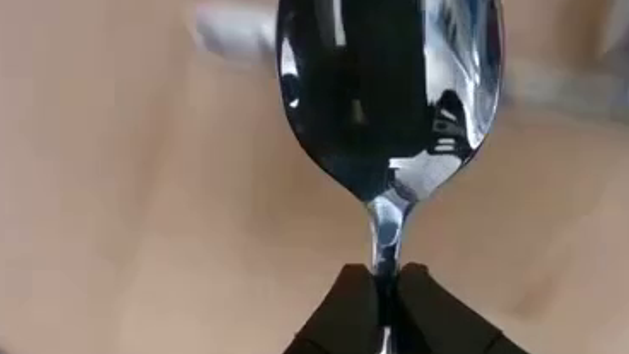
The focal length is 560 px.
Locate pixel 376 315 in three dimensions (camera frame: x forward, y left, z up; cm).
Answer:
(8.2, -0.9, -2.1)

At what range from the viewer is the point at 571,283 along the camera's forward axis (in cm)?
13.0

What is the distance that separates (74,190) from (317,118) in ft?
0.217

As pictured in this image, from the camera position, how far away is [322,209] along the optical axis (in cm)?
12.8

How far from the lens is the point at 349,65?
0.091 metres

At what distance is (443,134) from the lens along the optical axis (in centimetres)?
9.2

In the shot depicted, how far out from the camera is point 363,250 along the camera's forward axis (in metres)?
0.130

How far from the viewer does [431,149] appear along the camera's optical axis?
9.3 cm

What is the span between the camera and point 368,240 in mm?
129

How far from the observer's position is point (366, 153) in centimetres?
9.3

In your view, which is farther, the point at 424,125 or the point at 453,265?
the point at 453,265

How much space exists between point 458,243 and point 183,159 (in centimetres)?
6.6

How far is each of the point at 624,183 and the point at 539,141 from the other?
0.076 feet

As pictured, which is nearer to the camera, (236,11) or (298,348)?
(298,348)

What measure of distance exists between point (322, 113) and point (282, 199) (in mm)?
39

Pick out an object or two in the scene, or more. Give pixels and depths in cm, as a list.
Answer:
- spoon (388, 50): 9.0 cm

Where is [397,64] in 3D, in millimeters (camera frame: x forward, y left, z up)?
(91, -14, 18)
